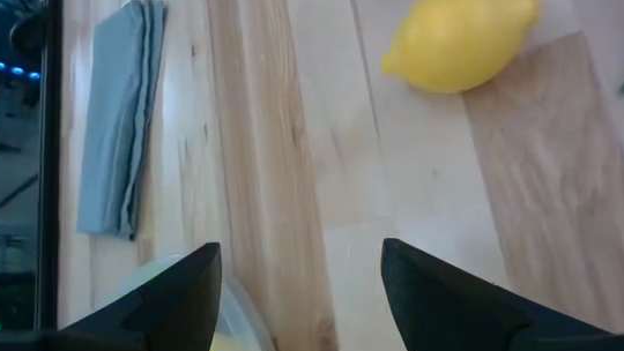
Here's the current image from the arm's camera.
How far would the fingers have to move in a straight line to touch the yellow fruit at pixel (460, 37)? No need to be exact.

Roughly 11 cm.

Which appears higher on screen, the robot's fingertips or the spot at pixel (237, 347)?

The robot's fingertips.

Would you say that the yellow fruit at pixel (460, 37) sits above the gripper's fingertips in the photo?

Yes.

